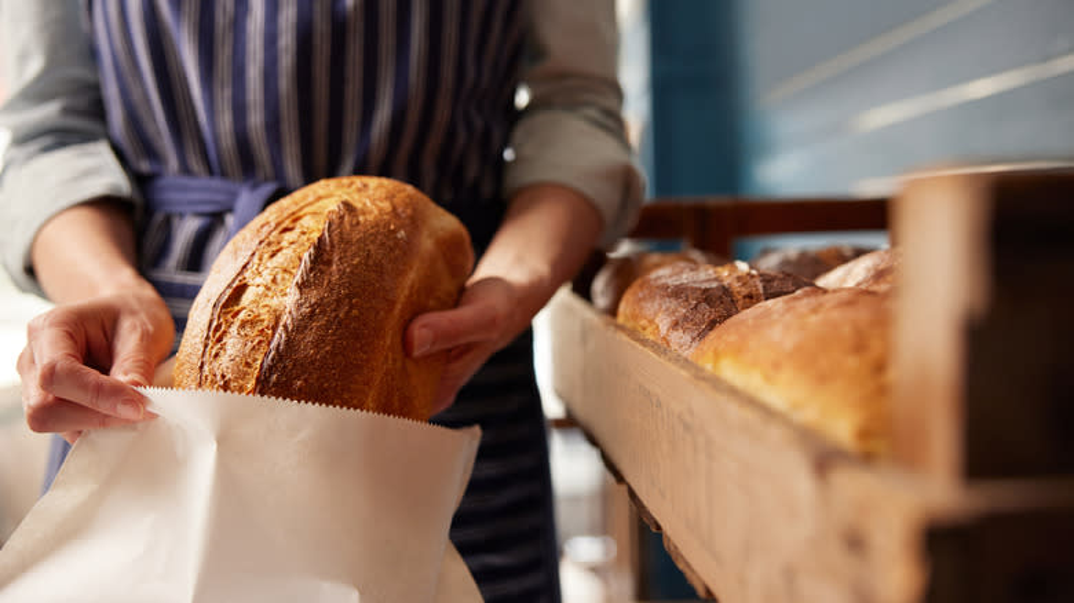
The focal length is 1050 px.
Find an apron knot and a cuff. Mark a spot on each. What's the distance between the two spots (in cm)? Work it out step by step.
Apron knot: pixel (211, 197), depth ≈ 83.6 cm
Cuff: pixel (577, 165), depth ≈ 84.3 cm
Offset across the image ≈ 29.3 cm
Depth offset = 84.3 - 83.6 = 0.7 cm
Distance = sqrt(offset across the image^2 + depth offset^2) = sqrt(29.3^2 + 0.7^2) = 29.3 cm
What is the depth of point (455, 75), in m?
0.842
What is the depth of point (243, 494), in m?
0.515
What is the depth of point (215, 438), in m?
0.518
